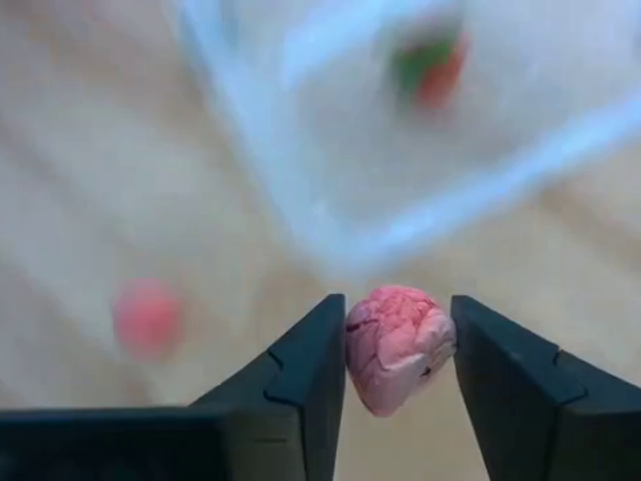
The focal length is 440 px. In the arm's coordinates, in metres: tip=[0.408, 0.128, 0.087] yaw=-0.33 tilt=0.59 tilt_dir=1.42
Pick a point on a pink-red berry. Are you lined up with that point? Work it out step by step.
Pink-red berry: at (398, 349)
Spot straight below the gripper: (410, 312)
Gap right in the image ≈ -0.002 m
Gap up in the image ≈ -0.009 m
Image right, in the arm's axes = (cos(yaw), sin(yaw)) = (cos(-0.33), sin(-0.33)) = (0.946, -0.324)
Image up, in the arm's axes = (-sin(yaw), cos(yaw)) = (0.324, 0.946)
Move = gap right × image right + gap up × image up = -0.002 × (0.946, -0.324) + (-0.009) × (0.324, 0.946) = (-0.005, -0.008) m
Goal = tip + move = (0.408, 0.128) + (-0.005, -0.008) = (0.403, 0.120) m
Length of the move = √((-0.005)² + (-0.008)²) = 0.009 m
Lined up (within 0.02 m)? 0.009 < 0.02, so yes
